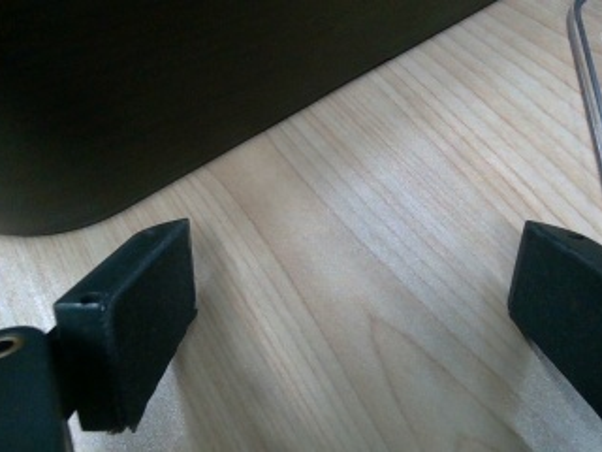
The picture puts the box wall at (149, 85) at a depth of 8.9 centimeters.
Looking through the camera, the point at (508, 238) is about 10.8 centimeters away.
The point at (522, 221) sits 11.0 centimeters from the camera.
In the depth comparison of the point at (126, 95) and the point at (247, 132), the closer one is the point at (126, 95).
